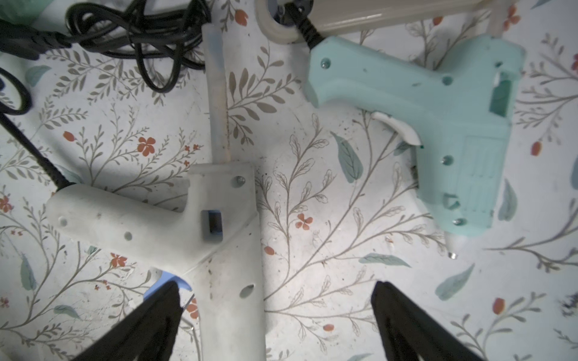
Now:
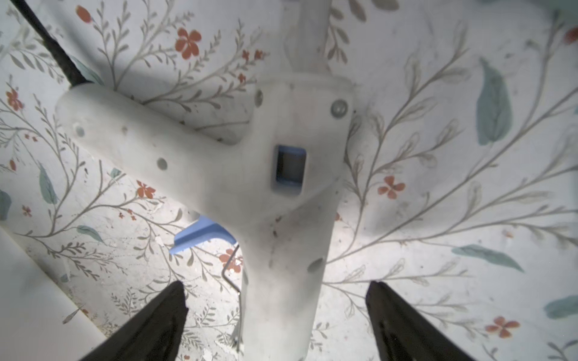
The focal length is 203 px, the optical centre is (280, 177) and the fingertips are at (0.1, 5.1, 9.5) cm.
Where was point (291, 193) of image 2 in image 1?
[218, 240]
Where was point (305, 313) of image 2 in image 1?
[247, 335]
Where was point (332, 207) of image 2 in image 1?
[249, 245]
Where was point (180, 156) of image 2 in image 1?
[141, 228]
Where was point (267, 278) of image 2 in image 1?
[210, 309]
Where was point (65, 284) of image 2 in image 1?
out of view
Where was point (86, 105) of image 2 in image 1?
[69, 202]
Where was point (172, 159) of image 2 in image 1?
[136, 231]
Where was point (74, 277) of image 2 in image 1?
out of view
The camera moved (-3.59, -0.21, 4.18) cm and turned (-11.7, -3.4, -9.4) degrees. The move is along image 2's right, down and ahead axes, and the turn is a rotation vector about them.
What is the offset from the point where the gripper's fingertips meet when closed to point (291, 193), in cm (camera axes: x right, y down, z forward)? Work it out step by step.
Match in image 1: (218, 240)
Lens distortion: small
Without the rotation = (218, 240) rotated by (11.7, 3.4, 9.4) degrees = (227, 187)
Shift in x = 227 - 291 = -64 px
Pixels from centre = 227 - 280 = -53 px
Depth = (focal length * move right - pixels from centre * move ahead) / shift = (203 * (-3.59) - (-53) * 4.18) / (-64) = (-728.77 - (-221.54)) / (-64) = -507.23 / (-64) = 7.9 cm
Right of the camera = (x - centre x) * depth / focal length = (291 - 280) * 7.9 / 203 = 0.4 cm
Down from the camera = (y - centre y) * depth / focal length = (193 - 177) * 7.9 / 203 = 0.6 cm
Offset = (right, down, depth) - fingertips = (0.4, 0.6, 7.9) - (0.1, 5.1, 9.5) = (0.3, -4.5, -1.6) cm
Between the fingers? no
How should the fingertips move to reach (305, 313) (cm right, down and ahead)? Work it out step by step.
Match in image 1: (247, 335)
Lens distortion: small
Without the rotation = (247, 335) rotated by (11.7, 3.4, 9.4) degrees = (243, 271)
Shift in x = 243 - 305 = -62 px
Pixels from centre = 243 - 280 = -37 px
Depth = (focal length * move right - pixels from centre * move ahead) / shift = (203 * (-3.59) - (-37) * 4.18) / (-62) = (-728.77 - (-154.66)) / (-62) = -574.11 / (-62) = 9.3 cm
Right of the camera ~ 1.1 cm
Down from the camera ~ 5.8 cm
Offset = (right, down, depth) - fingertips = (1.1, 5.8, 9.3) - (0.1, 5.1, 9.5) = (1.0, 0.7, -0.2) cm
Between the fingers? yes
